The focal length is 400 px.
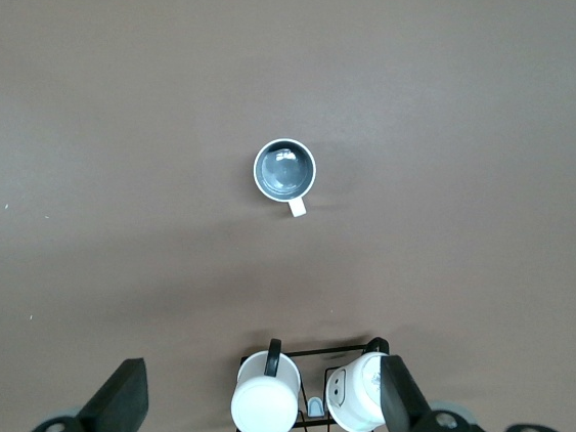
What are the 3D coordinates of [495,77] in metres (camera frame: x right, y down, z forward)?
(0.311, -0.207, 0.588)

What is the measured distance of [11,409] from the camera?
26.44 inches

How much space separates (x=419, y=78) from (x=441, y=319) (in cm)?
38.3

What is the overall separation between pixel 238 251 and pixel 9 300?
388 millimetres

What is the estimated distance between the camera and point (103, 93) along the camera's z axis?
23.52 inches

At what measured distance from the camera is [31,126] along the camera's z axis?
60.5 cm

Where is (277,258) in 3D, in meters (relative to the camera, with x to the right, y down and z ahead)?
(-0.016, 0.068, 0.631)

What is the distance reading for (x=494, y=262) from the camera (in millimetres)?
628

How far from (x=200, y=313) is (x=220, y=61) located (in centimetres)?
39.5

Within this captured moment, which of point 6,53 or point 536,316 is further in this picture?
point 536,316

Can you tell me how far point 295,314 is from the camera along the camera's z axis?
0.64 meters

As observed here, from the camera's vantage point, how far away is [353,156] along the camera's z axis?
0.61 metres

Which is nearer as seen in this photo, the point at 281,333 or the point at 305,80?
the point at 305,80

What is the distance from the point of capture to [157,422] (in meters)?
0.67

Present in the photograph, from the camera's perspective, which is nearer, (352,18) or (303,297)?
(352,18)

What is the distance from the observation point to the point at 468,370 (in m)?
0.65

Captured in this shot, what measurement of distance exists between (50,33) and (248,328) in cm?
54.1

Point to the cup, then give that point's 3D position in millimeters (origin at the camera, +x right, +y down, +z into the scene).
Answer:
(285, 170), at (-3, -66, 579)
